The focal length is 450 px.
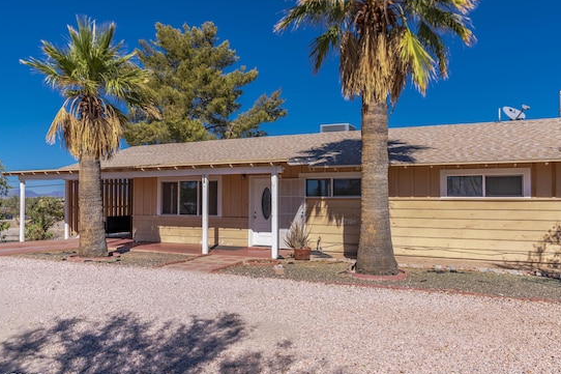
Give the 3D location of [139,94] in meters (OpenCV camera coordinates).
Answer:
(-3.88, -2.54, 12.39)

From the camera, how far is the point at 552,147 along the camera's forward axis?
10.3m

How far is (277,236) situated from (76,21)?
24.2 ft

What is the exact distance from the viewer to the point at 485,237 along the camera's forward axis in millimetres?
10844

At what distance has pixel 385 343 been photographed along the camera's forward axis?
16.7 ft

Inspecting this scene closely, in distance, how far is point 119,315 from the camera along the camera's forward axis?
645 cm

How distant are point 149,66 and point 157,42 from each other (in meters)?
1.61

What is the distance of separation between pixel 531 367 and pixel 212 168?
377 inches

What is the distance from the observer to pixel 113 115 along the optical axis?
12.2m

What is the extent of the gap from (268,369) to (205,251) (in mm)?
8611

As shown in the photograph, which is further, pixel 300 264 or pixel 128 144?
pixel 128 144

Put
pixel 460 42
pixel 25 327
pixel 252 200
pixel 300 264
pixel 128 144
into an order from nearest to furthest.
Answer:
pixel 25 327 < pixel 460 42 < pixel 300 264 < pixel 252 200 < pixel 128 144

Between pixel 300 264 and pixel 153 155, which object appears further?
pixel 153 155

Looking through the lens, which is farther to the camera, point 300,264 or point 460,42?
point 300,264

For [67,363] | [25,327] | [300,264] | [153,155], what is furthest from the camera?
[153,155]

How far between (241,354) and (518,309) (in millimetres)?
4371

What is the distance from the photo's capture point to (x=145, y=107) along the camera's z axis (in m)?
12.4

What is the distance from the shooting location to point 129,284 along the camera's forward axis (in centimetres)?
870

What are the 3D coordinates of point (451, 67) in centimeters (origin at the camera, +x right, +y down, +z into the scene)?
(385, -268, 980)

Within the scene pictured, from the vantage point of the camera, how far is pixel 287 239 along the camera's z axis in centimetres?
1320

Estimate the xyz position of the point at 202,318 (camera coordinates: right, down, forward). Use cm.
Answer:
(-108, 182, 626)

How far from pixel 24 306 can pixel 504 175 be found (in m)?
10.3

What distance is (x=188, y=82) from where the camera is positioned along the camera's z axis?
89.6 ft
